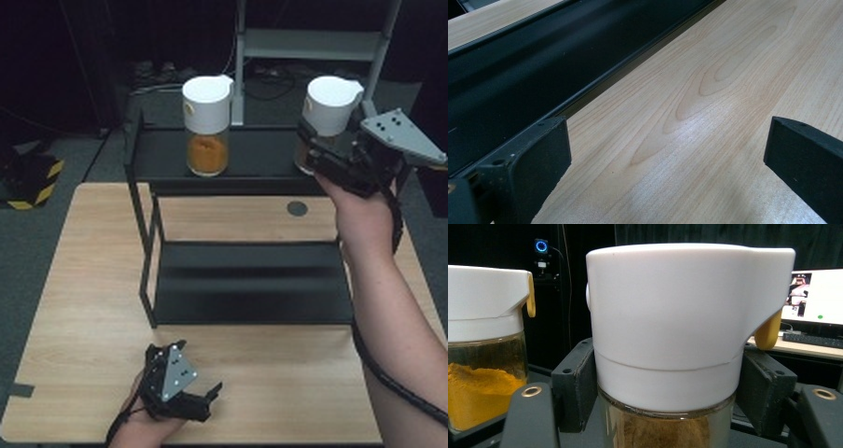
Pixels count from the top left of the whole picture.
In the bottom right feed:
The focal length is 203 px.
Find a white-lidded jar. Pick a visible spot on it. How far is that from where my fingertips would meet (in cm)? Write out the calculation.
Where the fingertips would meet: pixel (661, 351), depth ≈ 11.2 cm
White-lidded jar: pixel (681, 331), depth ≈ 5.7 cm
Ahead = object depth - fingertip depth = 5.7 - 11.2 = -5.5 cm
Right of the fingertips ≈ 0.1 cm
Down from the fingertips ≈ -1.0 cm
Total distance = √(ahead² + right² + down²) = √((-5.5)² + 0.1² + (-1.0)²) = 5.6 cm
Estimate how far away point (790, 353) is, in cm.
131.8
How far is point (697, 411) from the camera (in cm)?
6.7
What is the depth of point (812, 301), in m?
1.540
